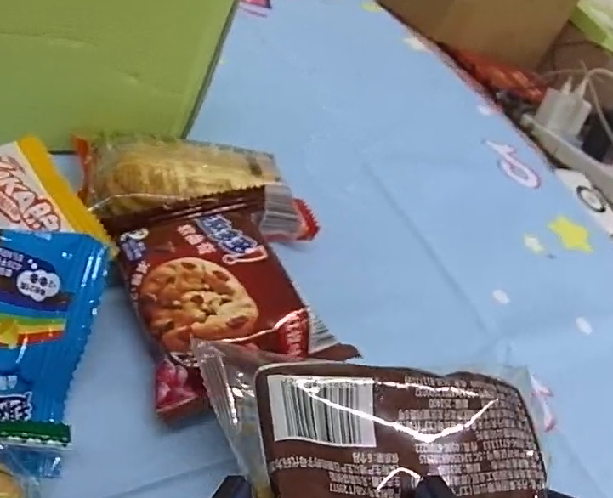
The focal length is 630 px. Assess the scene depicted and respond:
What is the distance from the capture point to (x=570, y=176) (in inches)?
26.88

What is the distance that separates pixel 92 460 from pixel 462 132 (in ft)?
1.208

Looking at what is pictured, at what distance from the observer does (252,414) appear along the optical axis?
0.151m

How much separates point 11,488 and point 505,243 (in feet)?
0.991

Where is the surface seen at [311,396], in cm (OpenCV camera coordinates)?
(0.1, 3.6, 15.4)

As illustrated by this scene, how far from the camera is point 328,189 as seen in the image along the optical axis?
1.071 ft

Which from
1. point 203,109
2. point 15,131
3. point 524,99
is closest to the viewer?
point 15,131

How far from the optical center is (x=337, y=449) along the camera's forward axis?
0.477 feet

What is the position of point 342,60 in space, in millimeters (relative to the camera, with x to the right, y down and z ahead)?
(26, -144, 469)

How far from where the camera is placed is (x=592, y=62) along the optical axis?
3.063 ft

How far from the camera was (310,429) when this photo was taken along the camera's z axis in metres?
0.148

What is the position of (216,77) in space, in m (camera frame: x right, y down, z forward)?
(-0.055, -0.105, 0.374)

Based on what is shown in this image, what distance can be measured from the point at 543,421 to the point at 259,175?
165 millimetres

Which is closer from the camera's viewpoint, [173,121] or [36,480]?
[36,480]

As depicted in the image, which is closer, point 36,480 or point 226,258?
point 36,480

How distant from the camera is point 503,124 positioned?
0.508m

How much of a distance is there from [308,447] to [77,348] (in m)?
0.076

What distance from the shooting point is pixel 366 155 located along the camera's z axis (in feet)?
1.208

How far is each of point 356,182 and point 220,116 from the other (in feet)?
0.271

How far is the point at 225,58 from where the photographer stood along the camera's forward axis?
39.9 centimetres

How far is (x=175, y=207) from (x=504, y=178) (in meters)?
0.272

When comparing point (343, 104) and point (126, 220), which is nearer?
point (126, 220)

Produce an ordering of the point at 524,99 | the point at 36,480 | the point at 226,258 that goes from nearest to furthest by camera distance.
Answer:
the point at 36,480
the point at 226,258
the point at 524,99
